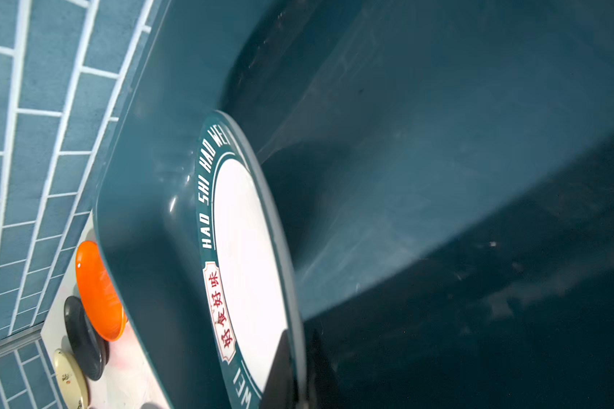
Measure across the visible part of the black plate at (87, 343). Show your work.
Real span: about 14.7 cm
Edges: (65, 300), (102, 373)
Apparent span = sqrt((102 - 65)^2 + (373 - 300)^2) = 82 px
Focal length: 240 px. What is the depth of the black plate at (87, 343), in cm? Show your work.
Distance = focal length * real span / apparent span = 240 * 14.7 / 82 = 43.0 cm
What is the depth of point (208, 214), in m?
0.20
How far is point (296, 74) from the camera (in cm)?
17.5
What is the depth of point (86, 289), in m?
0.41
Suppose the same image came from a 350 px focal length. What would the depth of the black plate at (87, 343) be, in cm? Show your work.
Distance = focal length * real span / apparent span = 350 * 14.7 / 82 = 62.7 cm
